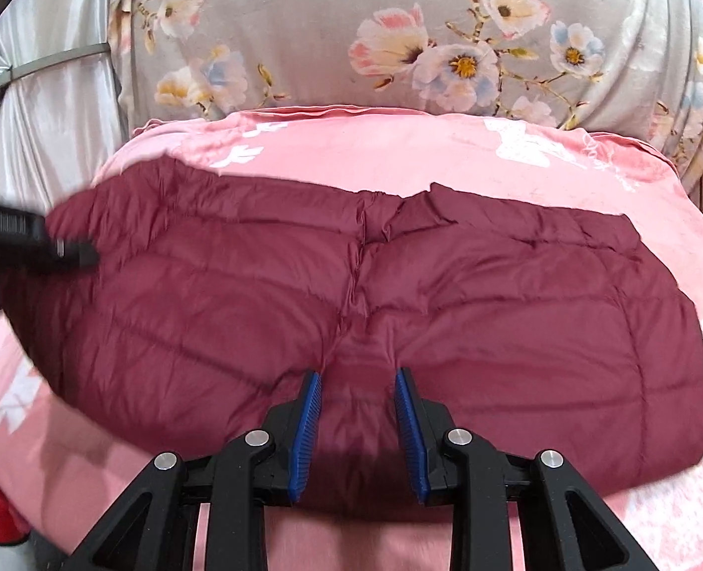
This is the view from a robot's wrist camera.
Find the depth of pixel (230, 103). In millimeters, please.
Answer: roughly 686 mm
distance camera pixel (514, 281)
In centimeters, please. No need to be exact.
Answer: roughly 16 cm
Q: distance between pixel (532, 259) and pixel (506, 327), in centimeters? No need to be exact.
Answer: roughly 6 cm
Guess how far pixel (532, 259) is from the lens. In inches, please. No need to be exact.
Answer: roughly 7 in
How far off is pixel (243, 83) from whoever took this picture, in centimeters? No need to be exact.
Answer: roughly 64 cm
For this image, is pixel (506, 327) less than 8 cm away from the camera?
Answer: no
